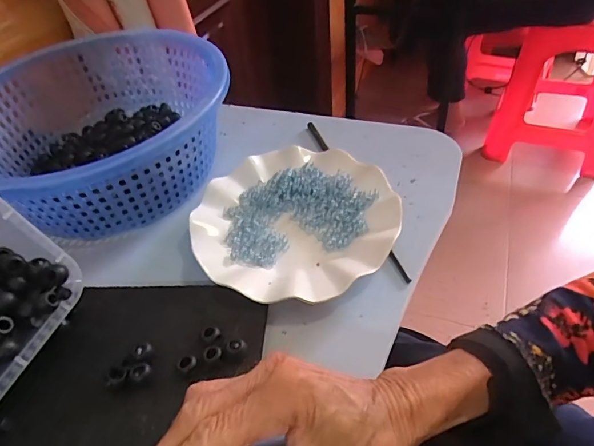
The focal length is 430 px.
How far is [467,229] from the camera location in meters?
1.448

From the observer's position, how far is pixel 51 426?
281 millimetres

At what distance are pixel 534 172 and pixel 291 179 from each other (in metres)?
1.391

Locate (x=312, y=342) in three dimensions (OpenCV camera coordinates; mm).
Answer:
(12, 89, 320)

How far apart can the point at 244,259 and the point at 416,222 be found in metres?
0.160

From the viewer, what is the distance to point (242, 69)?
65.18 inches

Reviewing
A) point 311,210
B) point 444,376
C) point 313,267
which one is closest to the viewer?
point 444,376

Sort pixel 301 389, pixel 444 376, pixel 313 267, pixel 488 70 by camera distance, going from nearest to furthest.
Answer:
pixel 301 389, pixel 444 376, pixel 313 267, pixel 488 70

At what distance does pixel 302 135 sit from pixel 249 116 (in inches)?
3.46

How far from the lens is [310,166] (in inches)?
17.02

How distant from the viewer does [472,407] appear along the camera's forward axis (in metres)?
0.240

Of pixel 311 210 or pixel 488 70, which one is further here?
pixel 488 70

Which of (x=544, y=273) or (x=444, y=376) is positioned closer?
(x=444, y=376)

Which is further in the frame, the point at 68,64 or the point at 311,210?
the point at 68,64

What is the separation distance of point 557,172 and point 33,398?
1.668m

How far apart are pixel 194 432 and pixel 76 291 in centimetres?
16.4

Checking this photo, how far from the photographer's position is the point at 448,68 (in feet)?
5.424

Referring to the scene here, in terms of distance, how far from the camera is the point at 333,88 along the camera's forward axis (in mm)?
2008

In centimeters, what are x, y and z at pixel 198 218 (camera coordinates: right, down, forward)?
(-9.0, -0.4, 39.4)

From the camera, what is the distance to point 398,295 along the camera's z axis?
1.103 ft

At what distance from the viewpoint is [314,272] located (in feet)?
1.164

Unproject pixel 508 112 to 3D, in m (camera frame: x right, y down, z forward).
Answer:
(0.760, -0.395, 1.548)

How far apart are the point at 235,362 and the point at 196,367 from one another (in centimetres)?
2.7
